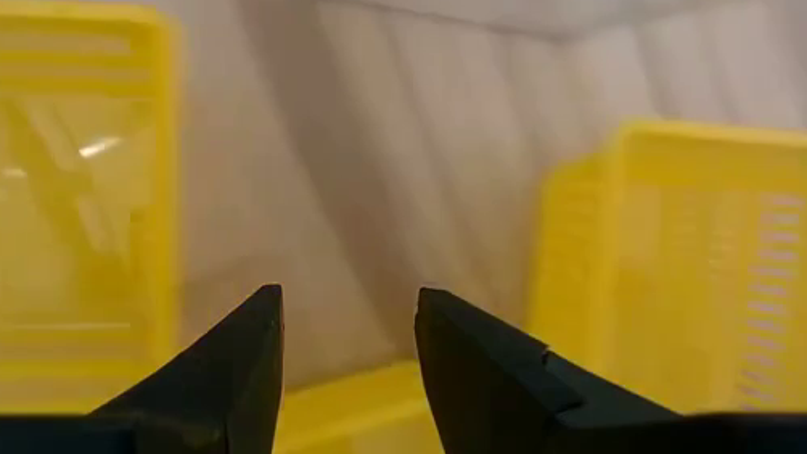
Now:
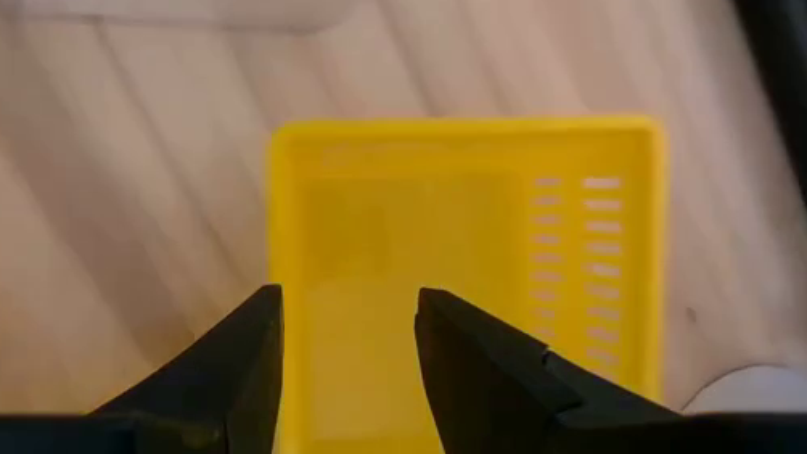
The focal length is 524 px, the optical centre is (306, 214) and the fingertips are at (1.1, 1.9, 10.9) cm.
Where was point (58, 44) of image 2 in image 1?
[348, 30]
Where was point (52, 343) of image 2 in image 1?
[303, 306]
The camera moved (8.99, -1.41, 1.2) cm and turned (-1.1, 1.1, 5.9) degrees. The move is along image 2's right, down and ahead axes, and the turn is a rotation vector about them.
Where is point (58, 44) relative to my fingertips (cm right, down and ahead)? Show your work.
Same point in image 1: (348, 30)
Lens distortion: small
With the camera's turn undone = (348, 30) rotated by (1.1, -1.1, -5.9) degrees = (318, 16)
Disparity in x = 318 - 58 = 260 px
Pixels from centre = 318 - 306 = 12 px
Depth = (focal length × move right - pixels from centre × move ahead) / disparity = (524 × 8.99 - 12 × 1.2) / 260 = (4710.76 - 14.4) / 260 = 4696.36 / 260 = 18.1 cm
Right of the camera = (x - centre x) × depth / focal length = (58 - 306) × 18.1 / 524 = -8.6 cm
Down from the camera = (y - centre y) × depth / focal length = (44 - 214) × 18.1 / 524 = -5.9 cm
Offset = (right, down, depth) - fingertips = (-8.6, -5.9, 18.1) - (1.1, 1.9, 10.9) = (-9.7, -7.8, 7.2) cm
Would the fingertips close on that exact spot? no
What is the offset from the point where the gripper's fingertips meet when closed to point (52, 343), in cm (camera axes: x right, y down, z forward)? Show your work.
Same point in image 1: (303, 306)
Lens distortion: small
With the camera's turn undone = (303, 306) rotated by (1.1, -1.1, -5.9) degrees = (302, 296)
Disparity in x = 302 - 52 = 250 px
Pixels from centre = 302 - 306 = -4 px
Depth = (focal length × move right - pixels from centre × move ahead) / disparity = (524 × 8.99 - (-4) × 1.2) / 250 = (4710.76 - (-4.8)) / 250 = 4715.56 / 250 = 18.9 cm
Right of the camera = (x - centre x) × depth / focal length = (52 - 306) × 18.9 / 524 = -9.2 cm
Down from the camera = (y - centre y) × depth / focal length = (343 - 214) × 18.9 / 524 = 4.7 cm
Offset = (right, down, depth) - fingertips = (-9.2, 4.7, 18.9) - (1.1, 1.9, 10.9) = (-10.3, 2.8, 8.0) cm
Would the fingertips close on that exact spot? no
